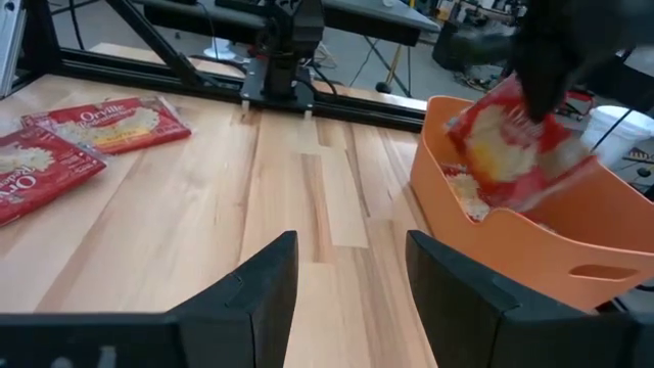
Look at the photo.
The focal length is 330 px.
<question>right of the claw: the basket at <531, 240>? Return a boolean.</question>
<answer>True</answer>
<question>Depth reading at the hanging bag at <512, 138>? Give it in centimetres. Just the number.</question>
<answer>38.3</answer>
<question>What's the distance to the basket at <531, 240> from the camera position? Give it in centimetres. Just the number.</question>
<answer>26.0</answer>
<question>how far is the hanging bag at <512, 138> off the gripper centerline, left or right? Give it in centimetres. Just the number. Use signs: + is right.</question>
<answer>20.8</answer>
